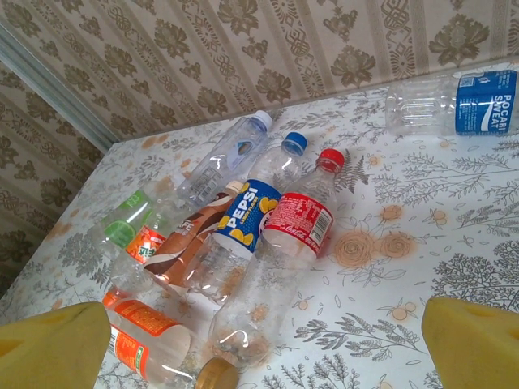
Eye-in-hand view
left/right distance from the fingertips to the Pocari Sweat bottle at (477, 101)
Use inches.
Right by 8.3in.
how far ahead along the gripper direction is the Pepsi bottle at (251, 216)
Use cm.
23.5cm.
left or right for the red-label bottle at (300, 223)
Right.
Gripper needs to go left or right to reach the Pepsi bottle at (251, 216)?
Left.
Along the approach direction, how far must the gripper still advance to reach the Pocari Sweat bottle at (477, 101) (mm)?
244mm.
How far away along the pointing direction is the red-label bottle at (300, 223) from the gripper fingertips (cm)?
19.8cm.
